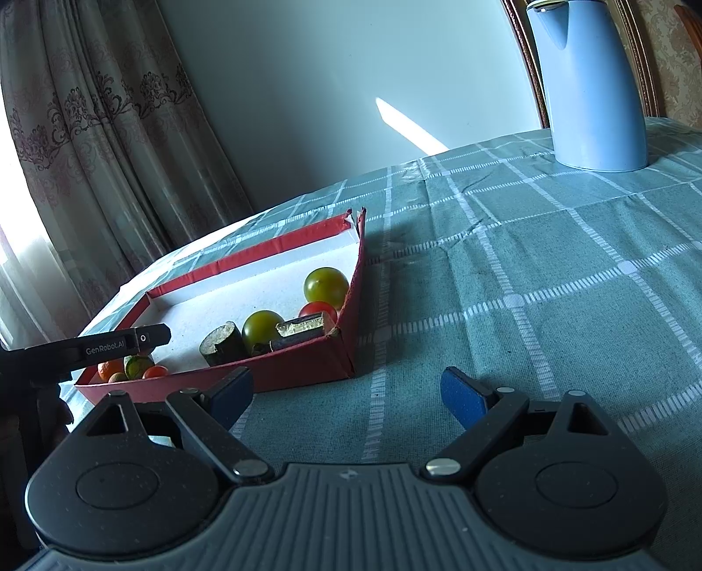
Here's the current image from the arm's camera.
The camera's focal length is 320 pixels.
(1) depth from camera for the spot at pixel (485,421)
Solution: Around 0.072 m.
(2) please estimate depth for the spot at pixel (336,193)
Solution: Around 0.564 m.
(3) What depth would a depth sensor at the camera report for the spot at pixel (459,274)?
Solution: Around 0.233 m.
(4) How far back from the lens is the spot at pixel (287,223)?
Solution: Around 0.513 m.
